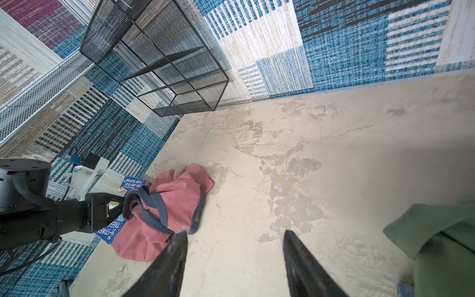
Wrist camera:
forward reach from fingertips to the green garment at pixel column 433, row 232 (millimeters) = 19
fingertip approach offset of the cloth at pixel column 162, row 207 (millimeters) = 201
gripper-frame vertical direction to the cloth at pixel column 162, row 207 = down
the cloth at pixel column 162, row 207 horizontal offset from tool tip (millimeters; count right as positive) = -150
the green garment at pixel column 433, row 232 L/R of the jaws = right
